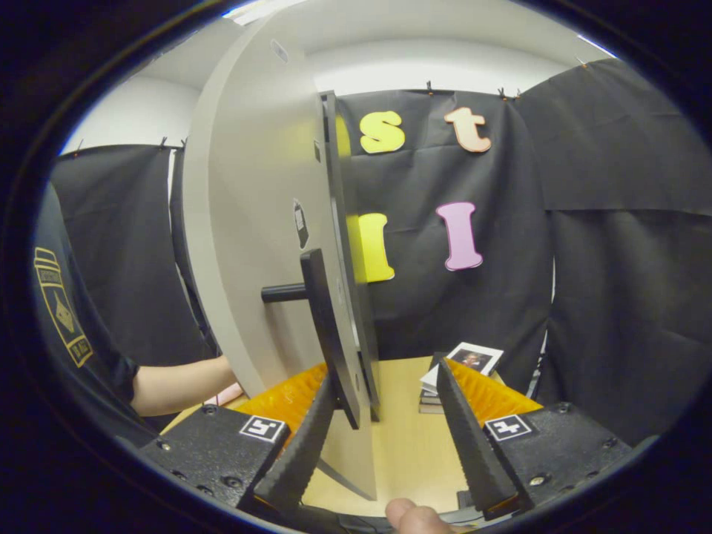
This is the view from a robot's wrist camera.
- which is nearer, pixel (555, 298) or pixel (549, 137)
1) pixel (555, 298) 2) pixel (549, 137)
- 2) pixel (549, 137)
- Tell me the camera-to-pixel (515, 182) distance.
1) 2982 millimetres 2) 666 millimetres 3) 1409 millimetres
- 2) 666 millimetres
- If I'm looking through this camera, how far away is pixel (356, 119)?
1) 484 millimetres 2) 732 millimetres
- 2) 732 millimetres
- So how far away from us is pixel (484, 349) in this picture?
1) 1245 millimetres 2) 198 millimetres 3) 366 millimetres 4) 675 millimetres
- 4) 675 millimetres
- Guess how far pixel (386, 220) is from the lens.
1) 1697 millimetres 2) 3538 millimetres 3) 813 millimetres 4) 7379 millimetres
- 3) 813 millimetres
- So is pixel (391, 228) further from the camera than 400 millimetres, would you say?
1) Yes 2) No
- 1) Yes
